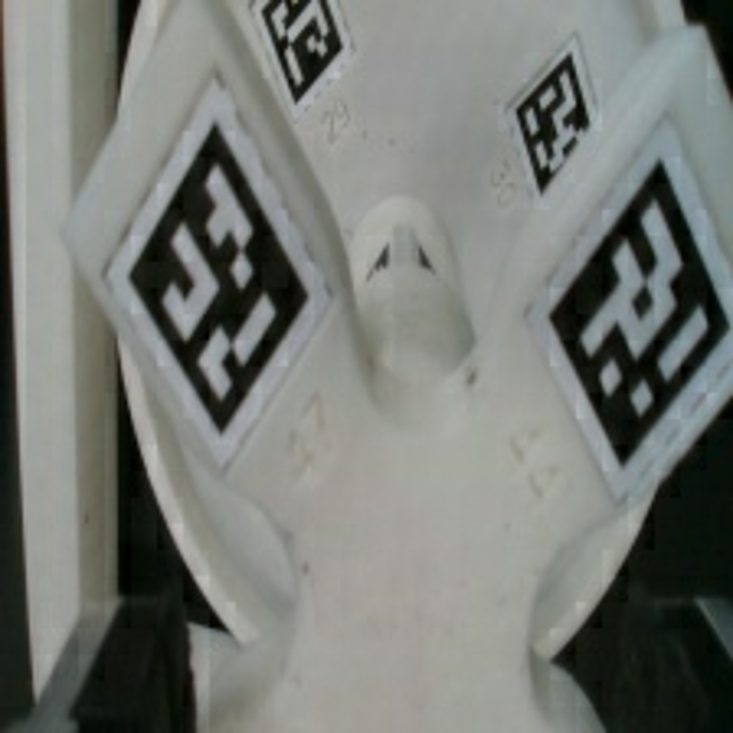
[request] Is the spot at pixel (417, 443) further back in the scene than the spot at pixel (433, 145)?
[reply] no
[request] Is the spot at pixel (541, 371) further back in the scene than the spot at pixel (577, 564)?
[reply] no
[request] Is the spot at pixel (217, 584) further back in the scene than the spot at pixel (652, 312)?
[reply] yes
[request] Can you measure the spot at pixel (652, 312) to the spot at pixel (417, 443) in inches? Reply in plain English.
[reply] The distance of the spot at pixel (652, 312) from the spot at pixel (417, 443) is about 1.5 inches.
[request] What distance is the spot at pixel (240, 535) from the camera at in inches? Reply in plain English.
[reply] The spot at pixel (240, 535) sits 8.5 inches from the camera.
